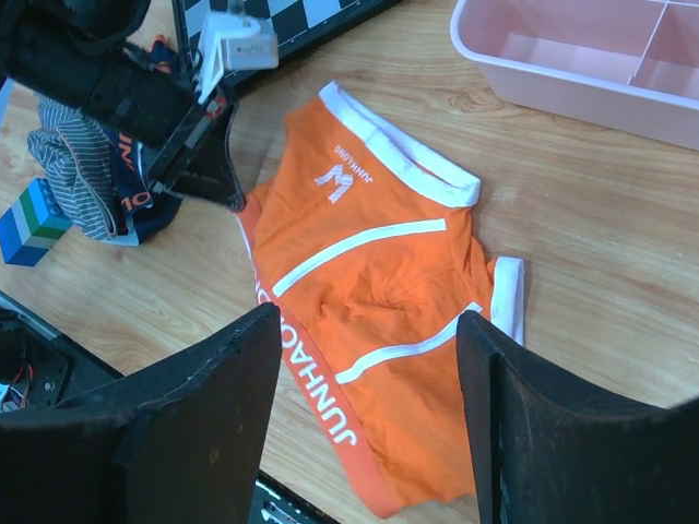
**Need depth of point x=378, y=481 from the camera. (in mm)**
~370 millimetres

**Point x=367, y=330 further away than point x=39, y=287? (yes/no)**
No

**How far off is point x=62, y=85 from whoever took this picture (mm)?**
~326 millimetres

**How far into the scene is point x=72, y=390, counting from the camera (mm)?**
~564 millimetres

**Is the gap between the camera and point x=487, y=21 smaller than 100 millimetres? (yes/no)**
No

